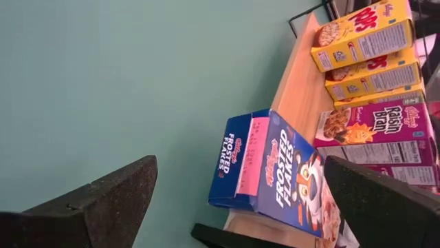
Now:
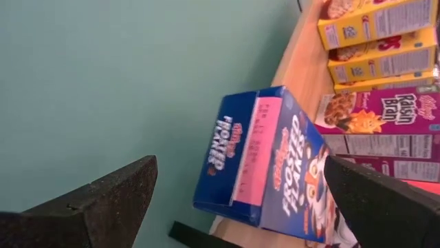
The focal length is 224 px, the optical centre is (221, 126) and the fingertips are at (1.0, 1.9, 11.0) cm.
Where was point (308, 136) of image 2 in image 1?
[296, 145]
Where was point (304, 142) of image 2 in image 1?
[293, 151]
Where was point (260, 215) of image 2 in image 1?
[257, 203]
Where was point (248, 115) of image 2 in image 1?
[246, 131]
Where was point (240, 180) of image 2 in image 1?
[241, 178]
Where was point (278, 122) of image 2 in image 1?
[268, 135]
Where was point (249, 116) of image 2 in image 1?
[247, 132]
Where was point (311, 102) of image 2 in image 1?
[310, 119]
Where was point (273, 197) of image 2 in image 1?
[266, 190]
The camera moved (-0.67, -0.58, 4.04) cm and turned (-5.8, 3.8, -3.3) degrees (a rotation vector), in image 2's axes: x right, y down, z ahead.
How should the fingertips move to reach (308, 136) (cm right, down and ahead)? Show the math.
In image 1: (296, 145)
Lens distortion: small
With the camera's turn undone = (296, 145) rotated by (5.8, -3.8, 3.3) degrees = (279, 126)
Parallax in x = 279 - 308 = -29 px
Pixels from centre = 279 - 221 = 58 px
Depth = (focal length * move right - pixels from centre * move ahead) / parallax = (224 * (-0.67) - 58 * 4.04) / (-29) = (-150.08 - 234.32) / (-29) = -384.4 / (-29) = 13.3 cm
Right of the camera = (x - centre x) * depth / focal length = (308 - 221) * 13.3 / 224 = 5.2 cm
Down from the camera = (y - centre y) * depth / focal length = (136 - 126) * 13.3 / 224 = 0.6 cm
Offset = (right, down, depth) - fingertips = (5.2, 0.6, 13.3) - (1.0, 1.9, 11.0) = (4.2, -1.3, 2.3) cm
Between the fingers? no
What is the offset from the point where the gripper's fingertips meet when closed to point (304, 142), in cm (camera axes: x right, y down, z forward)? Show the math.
In image 1: (293, 151)
Lens distortion: small
With the camera's turn undone = (293, 151) rotated by (5.8, -3.8, 3.3) degrees = (276, 132)
Parallax in x = 276 - 304 = -28 px
Pixels from centre = 276 - 221 = 55 px
Depth = (focal length * move right - pixels from centre * move ahead) / parallax = (224 * (-0.67) - 55 * 4.04) / (-28) = (-150.08 - 222.2) / (-28) = -372.28 / (-28) = 13.3 cm
Right of the camera = (x - centre x) * depth / focal length = (304 - 221) * 13.3 / 224 = 4.9 cm
Down from the camera = (y - centre y) * depth / focal length = (142 - 126) * 13.3 / 224 = 1.0 cm
Offset = (right, down, depth) - fingertips = (4.9, 1.0, 13.3) - (1.0, 1.9, 11.0) = (3.9, -0.9, 2.3) cm
Between the fingers? no
